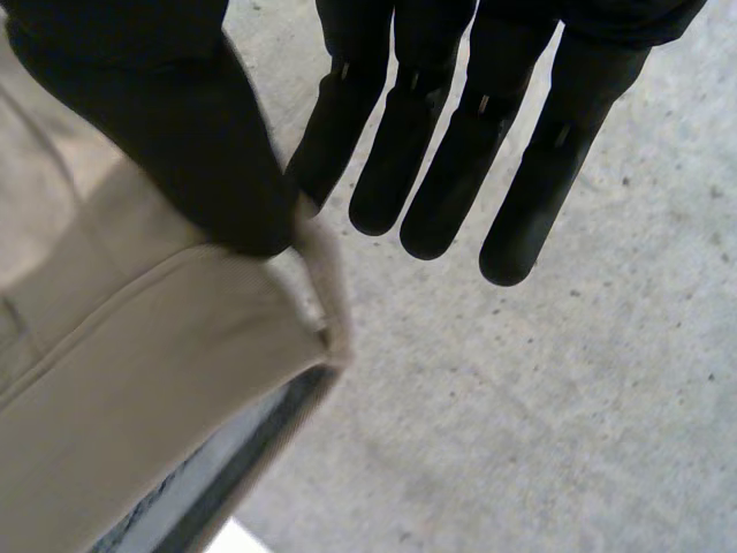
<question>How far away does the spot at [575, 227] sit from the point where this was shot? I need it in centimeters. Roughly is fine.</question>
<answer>around 54 centimeters</answer>
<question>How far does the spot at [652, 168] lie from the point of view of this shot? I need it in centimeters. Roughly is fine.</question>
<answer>around 55 centimeters</answer>
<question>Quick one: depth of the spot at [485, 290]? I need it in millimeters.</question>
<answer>around 533 millimeters</answer>
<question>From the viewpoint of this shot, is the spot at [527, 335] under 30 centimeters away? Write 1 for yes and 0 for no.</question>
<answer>0</answer>
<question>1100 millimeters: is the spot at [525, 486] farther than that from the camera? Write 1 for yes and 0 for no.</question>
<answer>0</answer>
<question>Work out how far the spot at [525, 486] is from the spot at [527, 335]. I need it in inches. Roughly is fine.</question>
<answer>around 7 inches</answer>
